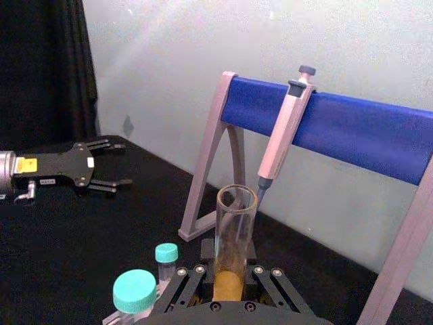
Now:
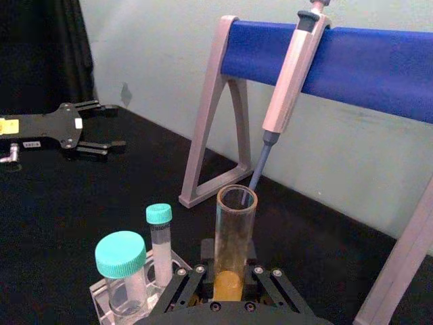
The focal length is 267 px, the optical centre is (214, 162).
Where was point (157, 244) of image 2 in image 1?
[164, 281]
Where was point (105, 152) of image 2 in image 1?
[115, 190]
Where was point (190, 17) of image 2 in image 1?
[193, 63]
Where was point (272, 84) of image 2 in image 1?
[267, 135]
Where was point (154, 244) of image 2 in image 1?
[161, 281]
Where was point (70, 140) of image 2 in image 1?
[82, 178]
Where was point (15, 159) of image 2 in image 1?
[32, 196]
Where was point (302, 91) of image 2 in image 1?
[292, 143]
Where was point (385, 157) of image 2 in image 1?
[367, 199]
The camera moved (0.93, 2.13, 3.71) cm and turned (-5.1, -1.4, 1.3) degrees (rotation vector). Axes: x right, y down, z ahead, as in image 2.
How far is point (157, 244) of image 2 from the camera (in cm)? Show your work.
In image 1: (164, 281)
Lens distortion: small
Without the rotation = (164, 281) rotated by (5.1, 1.4, -1.3) degrees = (175, 254)
Parallax in x = 175 - 157 = 18 px
Pixels from centre = 175 - 214 = -39 px
Depth = (focal length * move right - pixels from centre * move ahead) / parallax = (267 * 0.93 - (-39) * 3.71) / 18 = (248.31 - (-144.69)) / 18 = 393 / 18 = 21.8 cm
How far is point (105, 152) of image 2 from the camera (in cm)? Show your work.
In image 1: (115, 190)
Lens distortion: small
Without the rotation = (115, 190) rotated by (5.1, 1.4, -1.3) degrees = (123, 168)
Parallax in x = 123 - 105 = 18 px
Pixels from centre = 123 - 214 = -91 px
Depth = (focal length * move right - pixels from centre * move ahead) / parallax = (267 * 0.93 - (-91) * 3.71) / 18 = (248.31 - (-337.61)) / 18 = 585.92 / 18 = 32.6 cm
